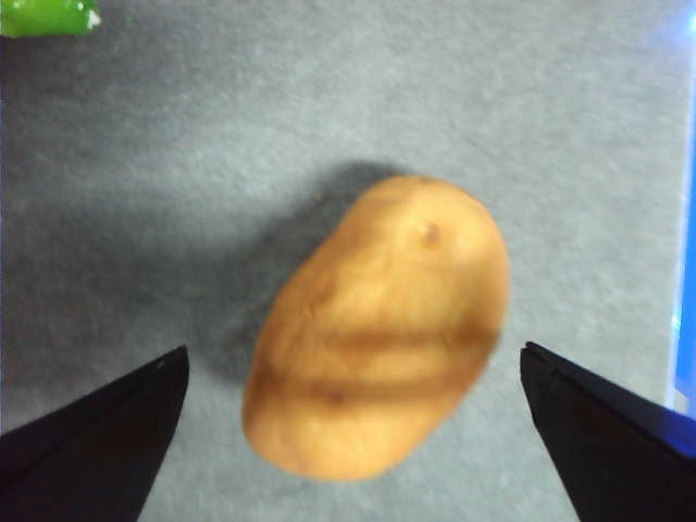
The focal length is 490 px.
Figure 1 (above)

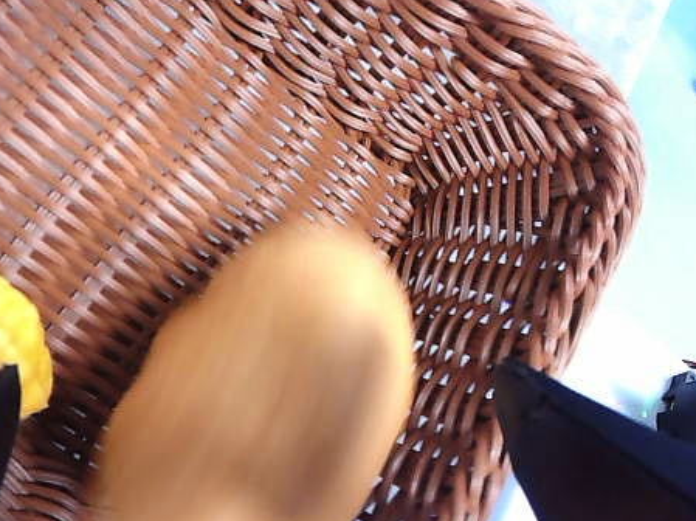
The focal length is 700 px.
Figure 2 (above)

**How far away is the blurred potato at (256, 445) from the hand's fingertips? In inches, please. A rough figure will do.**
Approximately 3 inches.

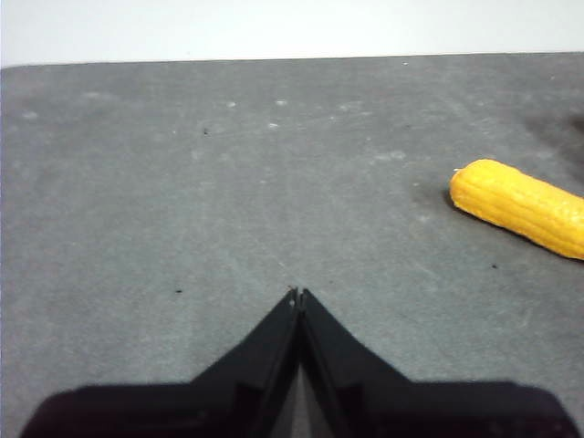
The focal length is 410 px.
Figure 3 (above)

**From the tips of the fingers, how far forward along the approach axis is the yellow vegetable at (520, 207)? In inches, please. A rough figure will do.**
Approximately 7 inches.

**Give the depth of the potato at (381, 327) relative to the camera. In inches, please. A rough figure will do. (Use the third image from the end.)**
Approximately 5 inches.

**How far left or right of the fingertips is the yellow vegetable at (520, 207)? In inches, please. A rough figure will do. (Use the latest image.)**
6 inches to the right.

